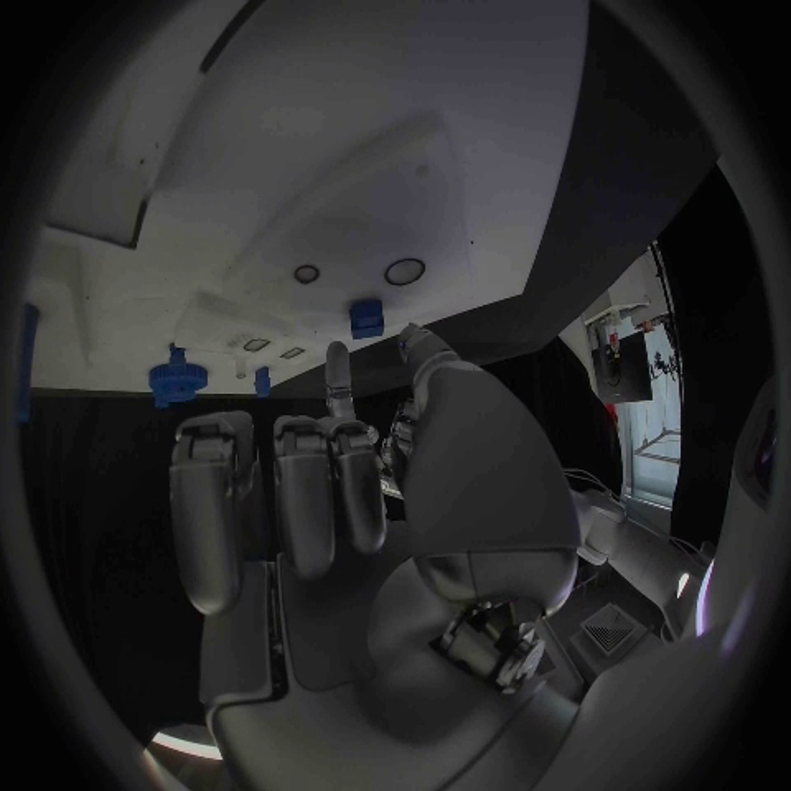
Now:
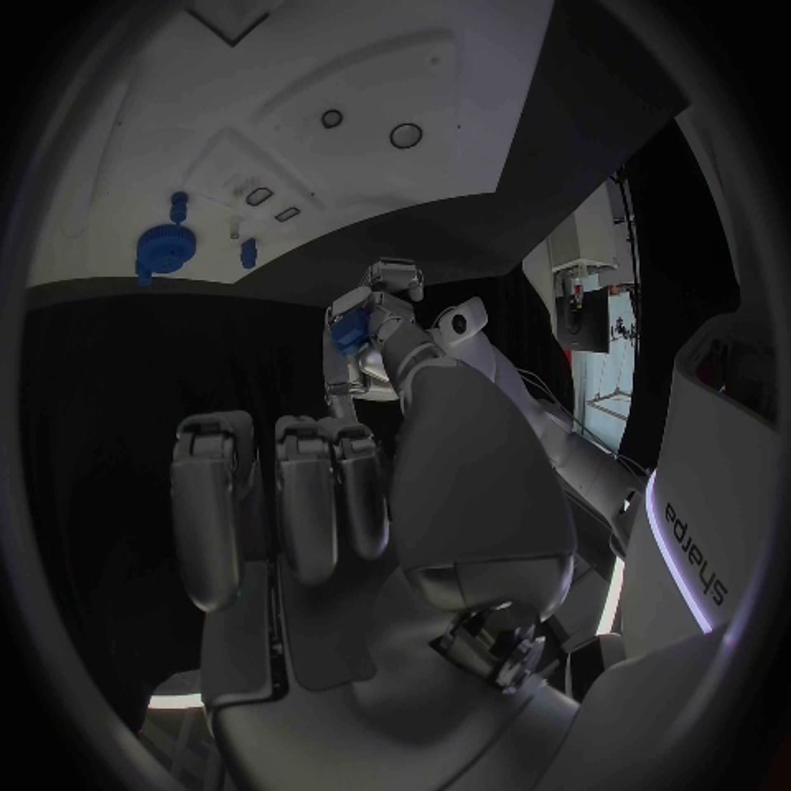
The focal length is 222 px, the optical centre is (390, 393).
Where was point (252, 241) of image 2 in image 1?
[265, 369]
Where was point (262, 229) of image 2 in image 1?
[271, 363]
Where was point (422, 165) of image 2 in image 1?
[432, 292]
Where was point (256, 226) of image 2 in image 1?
[264, 362]
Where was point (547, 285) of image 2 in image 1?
[582, 340]
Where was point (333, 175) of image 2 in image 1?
[330, 319]
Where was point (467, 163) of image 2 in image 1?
[485, 278]
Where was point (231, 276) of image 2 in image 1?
[252, 391]
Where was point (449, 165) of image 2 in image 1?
[464, 285]
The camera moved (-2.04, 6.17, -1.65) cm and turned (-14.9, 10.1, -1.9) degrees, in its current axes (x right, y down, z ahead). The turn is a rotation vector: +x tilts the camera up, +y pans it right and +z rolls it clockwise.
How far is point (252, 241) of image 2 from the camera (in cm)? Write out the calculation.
Same point in image 1: (265, 369)
Lens distortion: too large to triangulate
Depth ≈ 20.5 cm
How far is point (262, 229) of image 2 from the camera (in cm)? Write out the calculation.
Same point in image 1: (271, 363)
Lens distortion: too large to triangulate
Depth ≈ 19.3 cm
